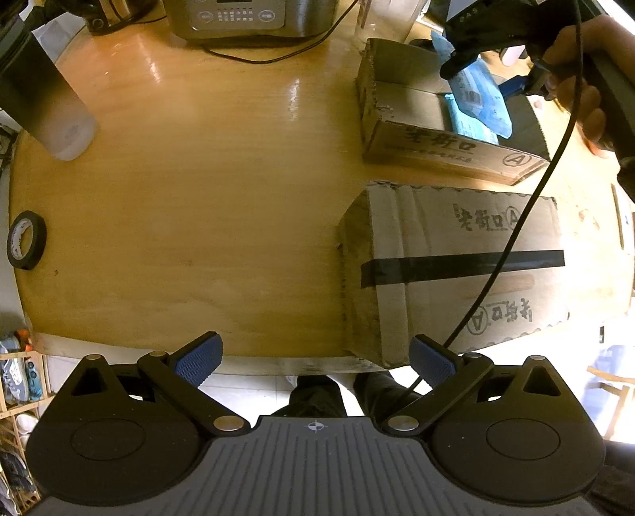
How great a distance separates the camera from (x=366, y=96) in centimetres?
26.3

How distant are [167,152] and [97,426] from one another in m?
0.305

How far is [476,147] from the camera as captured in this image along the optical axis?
250mm

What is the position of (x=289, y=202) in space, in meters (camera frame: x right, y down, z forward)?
(-0.024, -0.066, 0.286)

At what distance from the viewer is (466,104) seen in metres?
0.218

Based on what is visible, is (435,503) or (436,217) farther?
(436,217)

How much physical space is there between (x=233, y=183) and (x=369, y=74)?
178 millimetres

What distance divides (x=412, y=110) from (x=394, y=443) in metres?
0.370

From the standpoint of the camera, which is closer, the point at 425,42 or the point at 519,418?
the point at 519,418

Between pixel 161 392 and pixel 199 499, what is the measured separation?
4.2 cm

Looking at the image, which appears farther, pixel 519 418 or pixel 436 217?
pixel 436 217

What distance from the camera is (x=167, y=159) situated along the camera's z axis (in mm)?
278

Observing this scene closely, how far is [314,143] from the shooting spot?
0.981 ft

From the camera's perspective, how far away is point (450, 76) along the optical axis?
0.218 meters

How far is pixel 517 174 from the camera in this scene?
0.949 ft

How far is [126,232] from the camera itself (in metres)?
0.262

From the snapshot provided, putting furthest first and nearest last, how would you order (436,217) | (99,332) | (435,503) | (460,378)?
(99,332) > (436,217) > (460,378) > (435,503)

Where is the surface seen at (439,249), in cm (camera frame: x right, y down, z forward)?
(9.3, -1.5, 20.5)

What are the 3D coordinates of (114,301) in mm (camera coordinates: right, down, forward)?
(-203, 32, 251)

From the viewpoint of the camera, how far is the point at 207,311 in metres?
0.262

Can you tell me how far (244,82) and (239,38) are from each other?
9.8cm

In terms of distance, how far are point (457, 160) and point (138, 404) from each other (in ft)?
1.104

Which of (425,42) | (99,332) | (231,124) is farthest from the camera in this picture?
(425,42)
